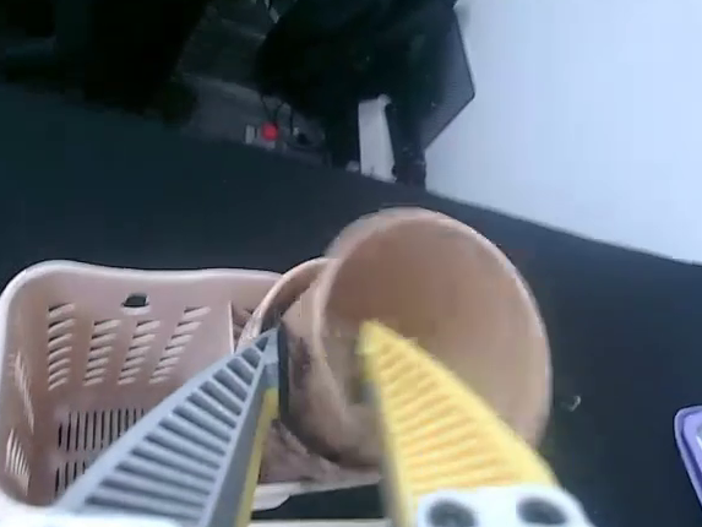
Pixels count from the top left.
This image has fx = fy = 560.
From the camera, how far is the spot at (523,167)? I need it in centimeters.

104.1 centimeters.

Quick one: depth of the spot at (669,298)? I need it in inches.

24.6 inches.

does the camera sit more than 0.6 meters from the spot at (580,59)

Yes.

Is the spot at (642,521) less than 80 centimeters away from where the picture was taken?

Yes.

